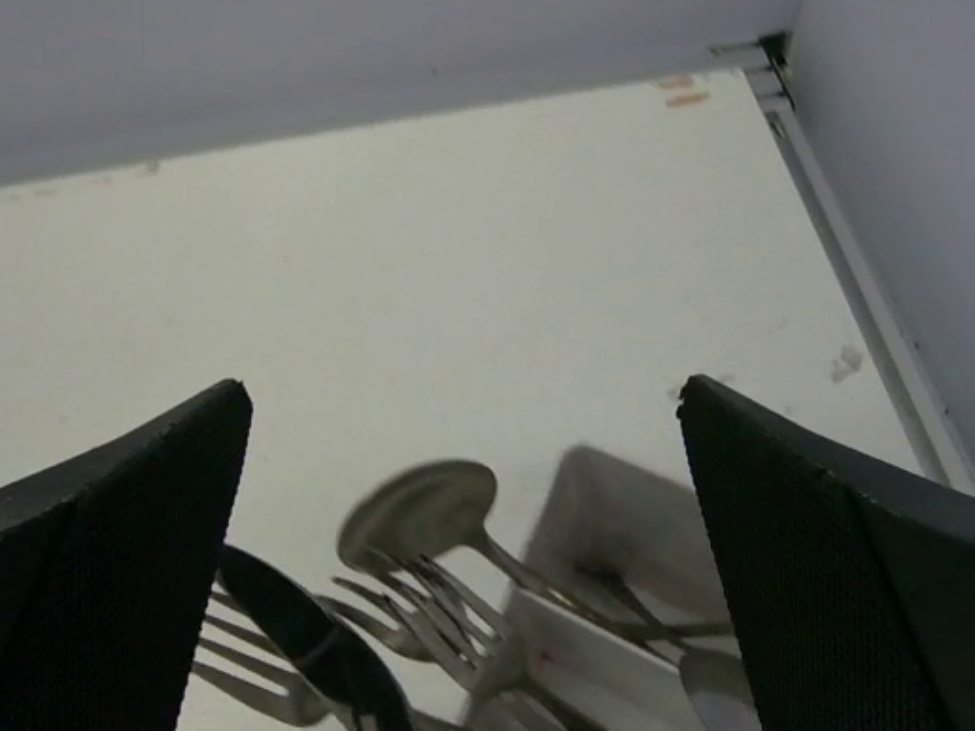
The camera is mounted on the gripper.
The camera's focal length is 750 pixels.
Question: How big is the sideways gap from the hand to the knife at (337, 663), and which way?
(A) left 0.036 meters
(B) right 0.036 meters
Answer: (A)

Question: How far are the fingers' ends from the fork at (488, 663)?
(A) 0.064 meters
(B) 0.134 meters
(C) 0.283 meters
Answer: (B)

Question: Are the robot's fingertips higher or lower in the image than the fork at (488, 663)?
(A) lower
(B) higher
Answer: (B)

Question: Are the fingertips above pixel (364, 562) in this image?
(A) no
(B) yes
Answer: (B)

